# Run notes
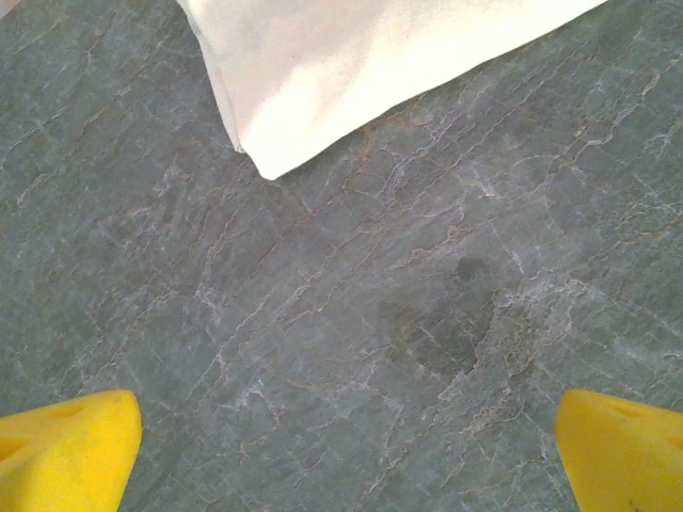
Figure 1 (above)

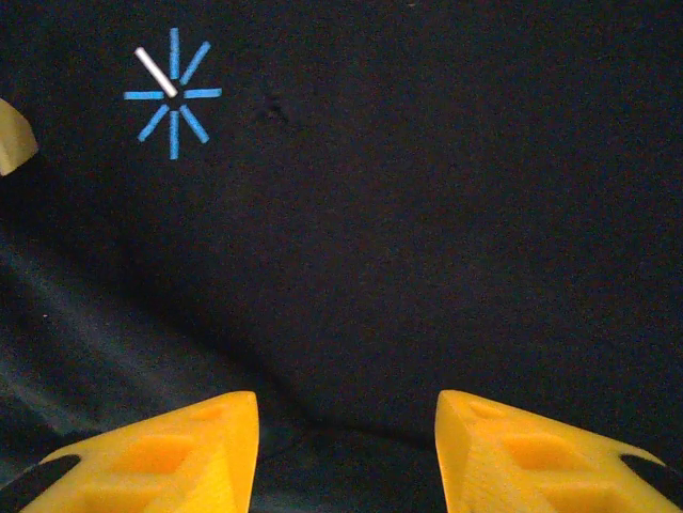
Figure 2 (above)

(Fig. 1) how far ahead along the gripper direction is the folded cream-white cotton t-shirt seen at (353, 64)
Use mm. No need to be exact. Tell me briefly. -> Approximately 170 millimetres.
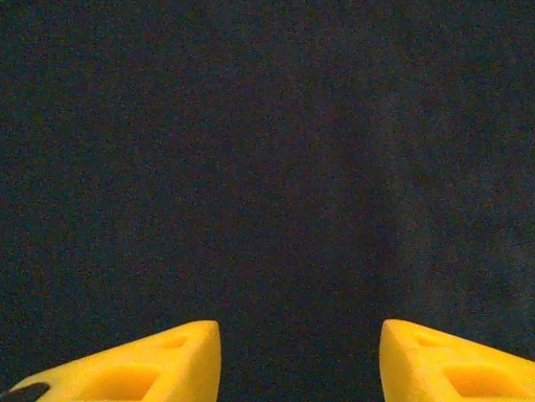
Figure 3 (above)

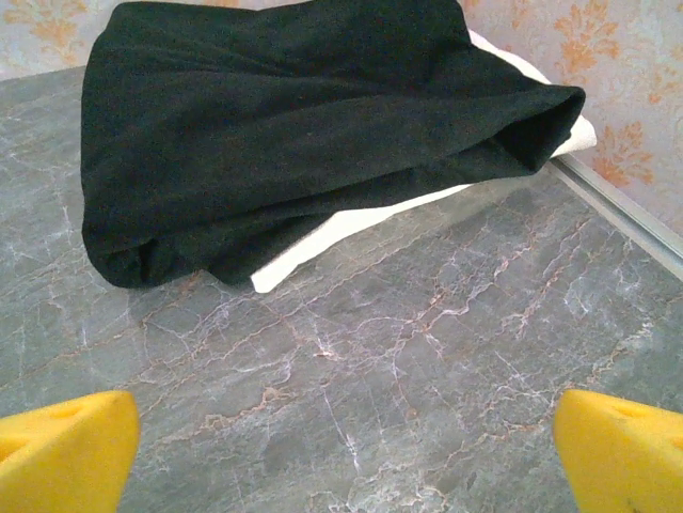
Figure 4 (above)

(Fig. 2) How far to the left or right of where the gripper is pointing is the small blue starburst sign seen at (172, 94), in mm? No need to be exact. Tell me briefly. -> It comes to 75 millimetres to the left.
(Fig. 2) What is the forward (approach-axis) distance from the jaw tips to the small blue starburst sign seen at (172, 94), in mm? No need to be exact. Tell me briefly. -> Roughly 122 millimetres.
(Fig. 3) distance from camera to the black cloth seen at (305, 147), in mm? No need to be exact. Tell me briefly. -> Around 152 millimetres.
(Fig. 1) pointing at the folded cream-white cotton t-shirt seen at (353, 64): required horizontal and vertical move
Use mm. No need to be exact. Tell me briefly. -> Translate 3 millimetres to the right and 66 millimetres up.
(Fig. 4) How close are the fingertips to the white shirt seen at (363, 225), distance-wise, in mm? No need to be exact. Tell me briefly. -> Something like 132 millimetres.
